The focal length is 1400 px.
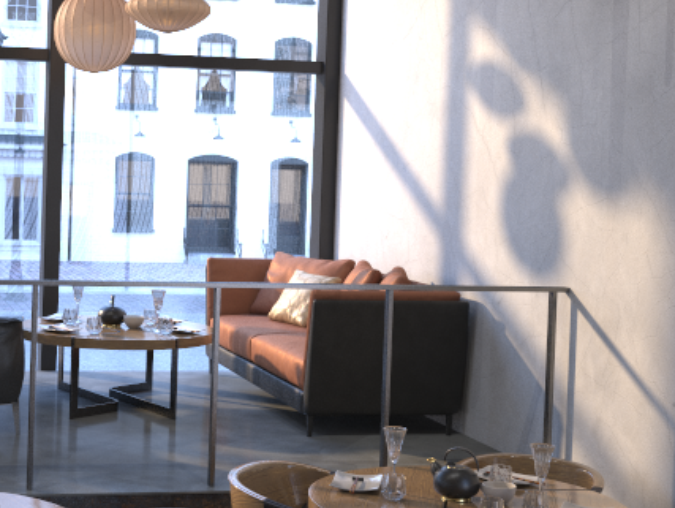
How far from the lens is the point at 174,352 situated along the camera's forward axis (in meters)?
7.32

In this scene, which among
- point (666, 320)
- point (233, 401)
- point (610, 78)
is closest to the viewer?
point (666, 320)

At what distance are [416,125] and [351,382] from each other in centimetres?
170

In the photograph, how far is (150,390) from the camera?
8.23 metres

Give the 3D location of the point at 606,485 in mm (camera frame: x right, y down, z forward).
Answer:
(1102, 955, 6065)

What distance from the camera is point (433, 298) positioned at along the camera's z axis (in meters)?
7.17

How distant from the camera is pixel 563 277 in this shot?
6.42 meters

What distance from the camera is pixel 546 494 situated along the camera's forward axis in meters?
4.79

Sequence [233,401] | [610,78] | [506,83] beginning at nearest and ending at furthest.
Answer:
[610,78] < [506,83] < [233,401]

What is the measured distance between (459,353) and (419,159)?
4.18 ft

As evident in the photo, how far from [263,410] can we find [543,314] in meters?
1.87

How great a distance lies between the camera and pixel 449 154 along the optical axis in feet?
24.9

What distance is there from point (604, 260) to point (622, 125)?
57cm

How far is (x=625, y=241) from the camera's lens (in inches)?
234

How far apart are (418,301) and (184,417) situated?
140 centimetres

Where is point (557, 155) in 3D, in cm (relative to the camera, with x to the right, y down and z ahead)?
(98, -44, 648)

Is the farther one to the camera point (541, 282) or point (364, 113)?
point (364, 113)

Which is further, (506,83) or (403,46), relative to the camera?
(403,46)

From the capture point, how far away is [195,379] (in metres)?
8.73

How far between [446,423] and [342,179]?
2.35 metres

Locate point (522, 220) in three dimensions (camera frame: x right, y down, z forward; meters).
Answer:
(0.86, -0.16, 6.79)

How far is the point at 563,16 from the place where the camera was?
21.1ft

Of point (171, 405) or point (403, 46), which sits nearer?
point (171, 405)
